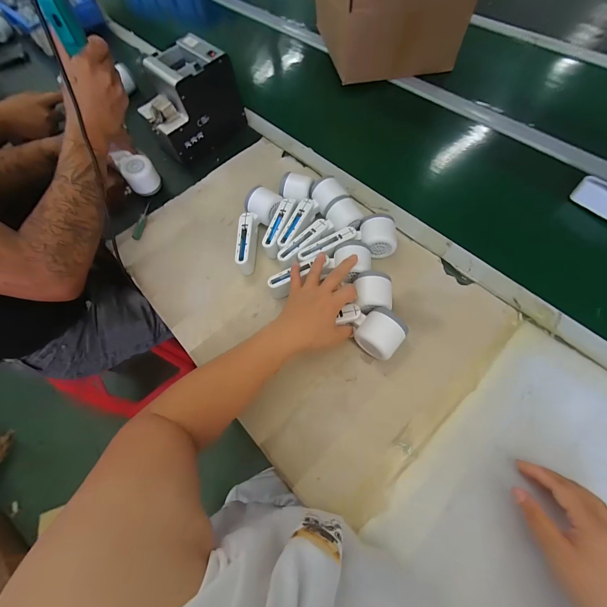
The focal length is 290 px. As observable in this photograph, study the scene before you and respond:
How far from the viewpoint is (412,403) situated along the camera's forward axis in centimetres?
39.5

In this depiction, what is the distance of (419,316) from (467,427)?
160 millimetres

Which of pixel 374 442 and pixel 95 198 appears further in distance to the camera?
pixel 95 198

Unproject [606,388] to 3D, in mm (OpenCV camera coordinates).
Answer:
(385, 108, 374)

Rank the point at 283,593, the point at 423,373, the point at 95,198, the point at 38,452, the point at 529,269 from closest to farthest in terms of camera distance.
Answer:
the point at 283,593 → the point at 423,373 → the point at 95,198 → the point at 529,269 → the point at 38,452

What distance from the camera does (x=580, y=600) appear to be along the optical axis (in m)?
0.26

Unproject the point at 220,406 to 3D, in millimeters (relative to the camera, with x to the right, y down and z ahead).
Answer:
(-95, 118, 338)

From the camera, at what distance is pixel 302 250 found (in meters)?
0.48

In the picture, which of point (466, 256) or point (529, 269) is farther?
point (529, 269)

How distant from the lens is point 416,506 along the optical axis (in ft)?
1.14

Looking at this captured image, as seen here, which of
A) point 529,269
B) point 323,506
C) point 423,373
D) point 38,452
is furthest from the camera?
point 38,452

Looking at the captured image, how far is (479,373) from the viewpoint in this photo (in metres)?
0.41

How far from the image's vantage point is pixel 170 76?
1.749 feet

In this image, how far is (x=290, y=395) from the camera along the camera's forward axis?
41.8 cm

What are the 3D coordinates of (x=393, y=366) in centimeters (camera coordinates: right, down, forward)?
(12.8, 9.0, 41.8)

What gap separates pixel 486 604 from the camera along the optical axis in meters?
0.30

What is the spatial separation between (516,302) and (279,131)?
570 millimetres

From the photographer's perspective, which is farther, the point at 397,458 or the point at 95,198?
the point at 95,198

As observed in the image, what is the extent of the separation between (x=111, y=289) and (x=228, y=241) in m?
0.36

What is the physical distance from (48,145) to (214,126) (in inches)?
12.82

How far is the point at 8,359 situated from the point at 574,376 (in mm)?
1028

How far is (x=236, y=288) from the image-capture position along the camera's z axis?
0.50m

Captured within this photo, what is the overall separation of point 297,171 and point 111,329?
1.778 feet
